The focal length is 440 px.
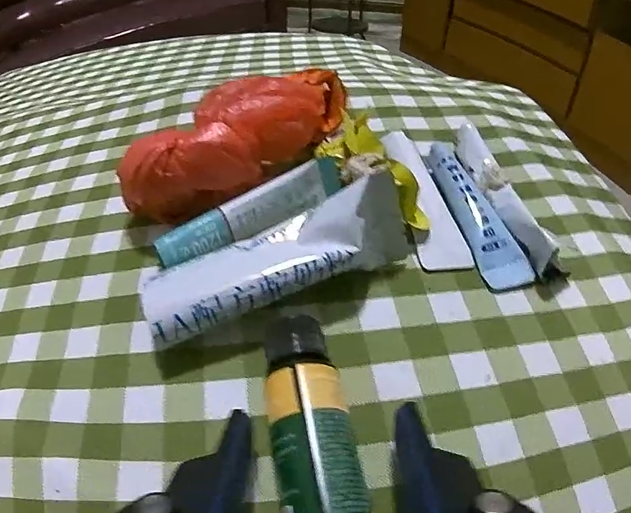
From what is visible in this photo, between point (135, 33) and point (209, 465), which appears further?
point (135, 33)

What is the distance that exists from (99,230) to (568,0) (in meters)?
1.570

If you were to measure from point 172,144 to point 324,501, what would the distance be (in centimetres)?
14.1

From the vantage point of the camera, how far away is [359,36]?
6.675ft

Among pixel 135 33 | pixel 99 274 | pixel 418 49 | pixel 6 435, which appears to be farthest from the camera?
pixel 418 49

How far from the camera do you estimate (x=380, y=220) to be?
15.7cm

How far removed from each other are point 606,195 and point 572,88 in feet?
4.642

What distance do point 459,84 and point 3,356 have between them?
1.157ft

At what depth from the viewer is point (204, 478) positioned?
0.277 ft

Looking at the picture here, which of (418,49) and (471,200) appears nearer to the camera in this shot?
(471,200)

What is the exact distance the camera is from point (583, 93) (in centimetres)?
125.4

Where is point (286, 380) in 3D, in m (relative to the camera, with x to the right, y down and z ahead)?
(-0.008, 0.033, 0.114)

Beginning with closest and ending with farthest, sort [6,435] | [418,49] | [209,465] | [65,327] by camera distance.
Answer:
[209,465], [6,435], [65,327], [418,49]

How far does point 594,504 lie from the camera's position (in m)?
0.101

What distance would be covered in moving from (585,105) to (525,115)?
133.1 centimetres

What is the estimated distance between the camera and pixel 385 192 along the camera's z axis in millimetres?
153

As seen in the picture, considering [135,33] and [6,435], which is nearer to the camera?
[6,435]

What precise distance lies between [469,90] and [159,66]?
294 mm

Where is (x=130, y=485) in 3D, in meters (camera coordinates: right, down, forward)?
(-0.056, 0.066, 0.110)

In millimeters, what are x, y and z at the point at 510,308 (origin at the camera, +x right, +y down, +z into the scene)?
(75, 19, 157)

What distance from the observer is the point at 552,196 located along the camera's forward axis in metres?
0.206

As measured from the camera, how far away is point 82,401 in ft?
0.424

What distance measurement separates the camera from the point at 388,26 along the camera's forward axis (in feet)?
6.759
